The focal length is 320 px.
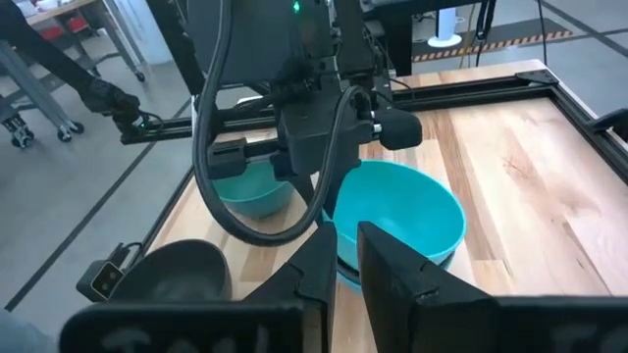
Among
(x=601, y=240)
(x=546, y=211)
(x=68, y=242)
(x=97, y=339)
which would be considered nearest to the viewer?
(x=97, y=339)

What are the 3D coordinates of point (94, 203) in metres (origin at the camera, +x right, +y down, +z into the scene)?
(-1.503, 0.172, 2.148)

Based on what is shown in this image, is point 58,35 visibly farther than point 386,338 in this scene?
Yes

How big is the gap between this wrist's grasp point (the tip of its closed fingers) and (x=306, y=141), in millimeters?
125

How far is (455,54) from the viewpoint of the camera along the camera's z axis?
2775 millimetres

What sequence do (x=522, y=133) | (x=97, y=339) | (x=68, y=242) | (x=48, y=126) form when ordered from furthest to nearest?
(x=48, y=126), (x=68, y=242), (x=522, y=133), (x=97, y=339)

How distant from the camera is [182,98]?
329.4cm

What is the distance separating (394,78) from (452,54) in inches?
93.94

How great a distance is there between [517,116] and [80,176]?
2903 mm

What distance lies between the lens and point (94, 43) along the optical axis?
3.873m

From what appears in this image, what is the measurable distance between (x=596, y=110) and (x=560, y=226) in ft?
7.035

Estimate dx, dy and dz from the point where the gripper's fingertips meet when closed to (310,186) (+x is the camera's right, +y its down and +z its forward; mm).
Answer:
(-15, -11, 180)

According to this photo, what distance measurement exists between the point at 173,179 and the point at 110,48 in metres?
2.807

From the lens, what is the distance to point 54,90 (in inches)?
133.21

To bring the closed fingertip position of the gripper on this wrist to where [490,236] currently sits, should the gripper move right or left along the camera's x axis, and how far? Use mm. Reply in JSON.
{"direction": "right", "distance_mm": 223}

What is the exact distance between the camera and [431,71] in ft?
8.544

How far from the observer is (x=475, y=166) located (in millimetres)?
526

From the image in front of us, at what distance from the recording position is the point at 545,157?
51.0 centimetres

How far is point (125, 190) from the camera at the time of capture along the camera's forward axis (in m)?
2.193

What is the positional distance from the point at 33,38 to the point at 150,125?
0.940 ft

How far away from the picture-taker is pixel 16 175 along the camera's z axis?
267.8cm

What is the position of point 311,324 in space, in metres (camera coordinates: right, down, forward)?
(0.000, 0.017, 0.038)

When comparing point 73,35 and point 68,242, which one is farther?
point 73,35

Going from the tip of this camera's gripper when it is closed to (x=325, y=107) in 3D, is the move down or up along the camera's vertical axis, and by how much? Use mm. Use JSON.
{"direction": "up", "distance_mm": 72}

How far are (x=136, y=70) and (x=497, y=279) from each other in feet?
14.166

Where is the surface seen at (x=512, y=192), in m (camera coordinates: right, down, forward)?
(0.294, 0.022, 0.470)

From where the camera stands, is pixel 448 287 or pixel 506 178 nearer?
pixel 448 287
